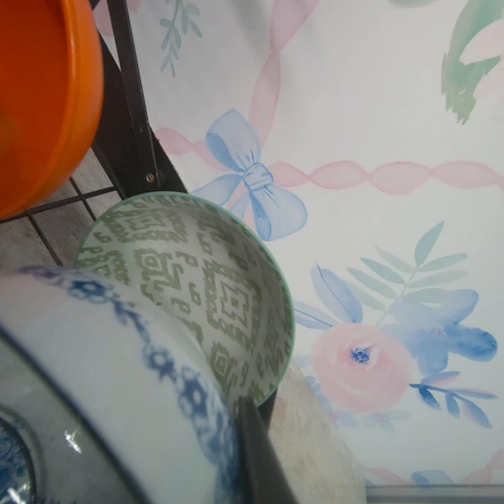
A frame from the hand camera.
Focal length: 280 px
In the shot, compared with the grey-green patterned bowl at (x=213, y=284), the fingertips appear lower.
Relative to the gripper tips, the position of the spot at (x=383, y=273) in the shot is higher.
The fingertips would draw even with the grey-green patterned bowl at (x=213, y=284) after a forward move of 9 centimeters.
